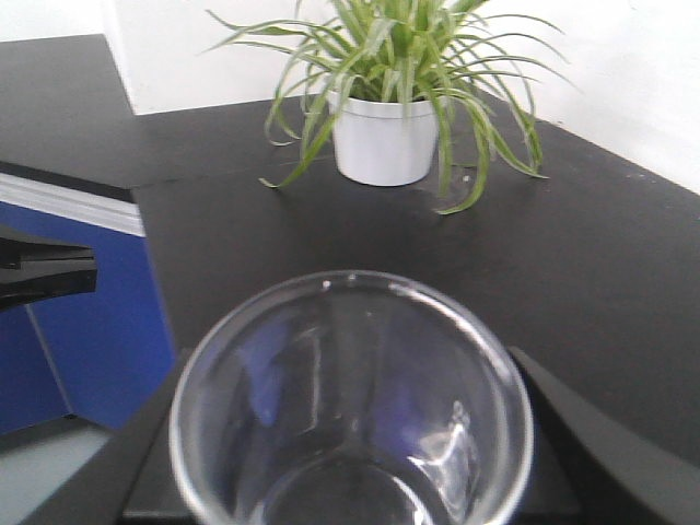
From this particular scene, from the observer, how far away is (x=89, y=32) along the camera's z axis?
1496 millimetres

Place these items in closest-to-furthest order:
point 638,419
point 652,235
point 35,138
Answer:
point 638,419
point 652,235
point 35,138

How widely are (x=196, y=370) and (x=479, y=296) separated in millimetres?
517

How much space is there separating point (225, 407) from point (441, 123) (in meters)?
0.564

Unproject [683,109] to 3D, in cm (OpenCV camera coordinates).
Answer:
(47.8, -19.6, 78.5)

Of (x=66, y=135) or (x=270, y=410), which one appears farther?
(x=66, y=135)

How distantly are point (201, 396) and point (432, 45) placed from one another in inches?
23.85

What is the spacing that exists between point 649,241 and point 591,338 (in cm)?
24.3

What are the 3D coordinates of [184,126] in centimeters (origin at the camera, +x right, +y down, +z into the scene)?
(-29.7, -21.7, 98.7)

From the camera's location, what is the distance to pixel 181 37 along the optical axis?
968 mm

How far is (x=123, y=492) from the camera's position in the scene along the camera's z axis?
7.5cm

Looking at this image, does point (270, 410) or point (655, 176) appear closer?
point (270, 410)

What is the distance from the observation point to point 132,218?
2.726 feet

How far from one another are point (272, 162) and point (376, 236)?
0.862 ft

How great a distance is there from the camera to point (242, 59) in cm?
102.7

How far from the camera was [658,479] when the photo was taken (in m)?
0.071

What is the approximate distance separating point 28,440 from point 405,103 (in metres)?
1.209

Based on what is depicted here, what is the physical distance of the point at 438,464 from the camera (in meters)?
0.111

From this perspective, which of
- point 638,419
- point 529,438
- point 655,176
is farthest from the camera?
point 655,176

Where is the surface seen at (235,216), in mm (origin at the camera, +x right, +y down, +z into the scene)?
(-149, -40, 717)

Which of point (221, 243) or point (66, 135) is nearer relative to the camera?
point (221, 243)

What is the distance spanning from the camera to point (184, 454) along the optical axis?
0.085 meters

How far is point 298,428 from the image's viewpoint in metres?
0.117
